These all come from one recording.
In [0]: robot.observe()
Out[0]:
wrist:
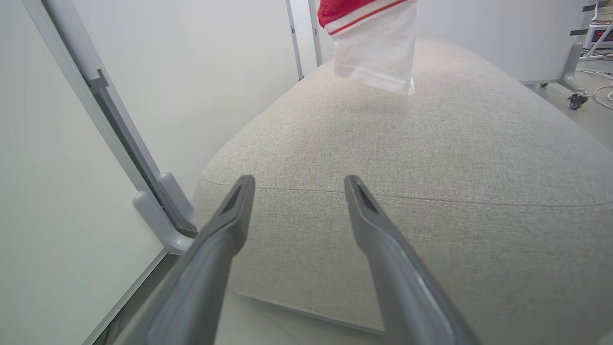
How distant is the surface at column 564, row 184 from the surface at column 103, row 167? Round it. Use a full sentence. The surface at column 564, row 184 lies at a distance from the surface at column 103, row 167 of about 70 cm.
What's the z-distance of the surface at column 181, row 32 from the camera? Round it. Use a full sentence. Relative to the camera, the surface at column 181, row 32 sits at a depth of 63 cm.
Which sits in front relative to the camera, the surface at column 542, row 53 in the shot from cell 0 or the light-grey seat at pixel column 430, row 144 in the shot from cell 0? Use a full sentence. Of the light-grey seat at pixel column 430, row 144 in the shot from cell 0 and the surface at column 542, row 53 in the shot from cell 0, the one nearer the lens is the light-grey seat at pixel column 430, row 144 in the shot from cell 0.
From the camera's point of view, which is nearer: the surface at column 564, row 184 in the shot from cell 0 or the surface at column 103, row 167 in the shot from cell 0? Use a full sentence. The surface at column 564, row 184 in the shot from cell 0 and the surface at column 103, row 167 in the shot from cell 0 differ in depth, and the closer of them is the surface at column 564, row 184 in the shot from cell 0.
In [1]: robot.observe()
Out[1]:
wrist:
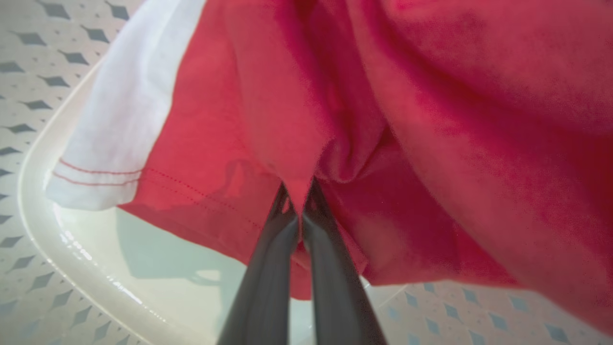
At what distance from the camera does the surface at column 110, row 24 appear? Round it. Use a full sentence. From where the picture was taken, the surface at column 110, row 24 is about 9 cm away.
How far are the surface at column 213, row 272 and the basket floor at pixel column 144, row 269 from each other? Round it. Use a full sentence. The direct distance between the surface at column 213, row 272 and the basket floor at pixel column 144, row 269 works out to 4 cm.
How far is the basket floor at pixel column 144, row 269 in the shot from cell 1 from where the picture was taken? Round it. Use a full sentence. Measured from the camera, the basket floor at pixel column 144, row 269 in the shot from cell 1 is 13 cm away.
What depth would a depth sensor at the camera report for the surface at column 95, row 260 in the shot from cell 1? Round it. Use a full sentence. Looking through the camera, the surface at column 95, row 260 in the shot from cell 1 is about 13 cm away.
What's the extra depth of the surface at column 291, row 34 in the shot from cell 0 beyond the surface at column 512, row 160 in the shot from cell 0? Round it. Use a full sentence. The surface at column 291, row 34 in the shot from cell 0 sits deeper in the scene than the surface at column 512, row 160 in the shot from cell 0, by 112 cm.
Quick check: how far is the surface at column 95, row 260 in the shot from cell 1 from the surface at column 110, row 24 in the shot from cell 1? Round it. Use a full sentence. Between the surface at column 95, row 260 in the shot from cell 1 and the surface at column 110, row 24 in the shot from cell 1, the distance is 12 cm.
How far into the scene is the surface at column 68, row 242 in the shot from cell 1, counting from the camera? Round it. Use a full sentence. The z-distance from the camera to the surface at column 68, row 242 in the shot from cell 1 is 12 cm.
